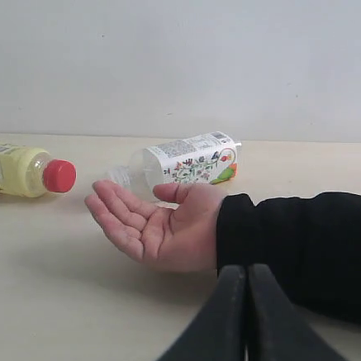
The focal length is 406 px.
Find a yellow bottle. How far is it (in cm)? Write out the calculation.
Location: (15, 170)
Opposite edges: (22, 197), (28, 147)
Size in pixels = √((28 − 22)² + (197 − 147)²) = 50 px
True size ≈ 6.1 cm
Distance = focal length × true size ÷ size in pixels = 406 × 6.1 ÷ 50 = 49.5 cm
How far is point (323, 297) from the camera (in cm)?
30.4
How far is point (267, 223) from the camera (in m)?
0.312
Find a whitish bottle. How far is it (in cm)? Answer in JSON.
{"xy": [184, 162], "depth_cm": 49.0}
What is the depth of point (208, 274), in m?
0.405
